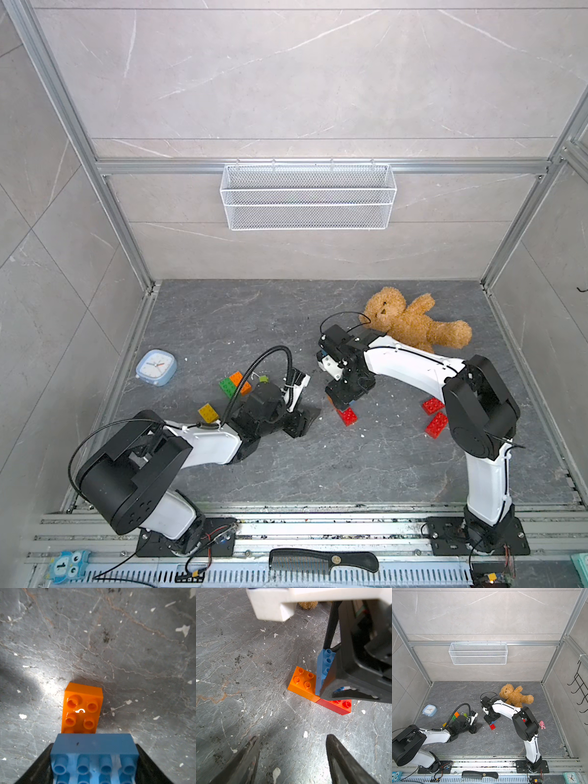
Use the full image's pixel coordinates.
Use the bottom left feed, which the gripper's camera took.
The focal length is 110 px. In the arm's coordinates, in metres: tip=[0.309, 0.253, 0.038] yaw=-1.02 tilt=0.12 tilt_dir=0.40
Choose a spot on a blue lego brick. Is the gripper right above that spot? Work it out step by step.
Blue lego brick: pixel (94, 756)
Going straight down, the gripper lands at: (96, 749)
Error right in the picture ≈ -0.002 m
Error up in the picture ≈ 0.012 m (measured parallel to the ground, though from here the point appears below the landing spot)
Picture right, in the arm's axes = (cos(yaw), sin(yaw)) = (cos(-1.02), sin(-1.02)) = (0.523, -0.852)
Picture up, in the arm's axes = (-sin(yaw), cos(yaw)) = (0.852, 0.523)
Move = error right * picture right + error up * picture up = -0.002 * (0.523, -0.852) + 0.012 * (0.852, 0.523) = (0.009, 0.008) m
Target = tip + move = (0.309, 0.253) + (0.009, 0.008) = (0.318, 0.261) m
Distance to move = sqrt(0.009^2 + 0.008^2) = 0.012 m
Lined up (within 0.02 m)? 0.012 < 0.02, so yes
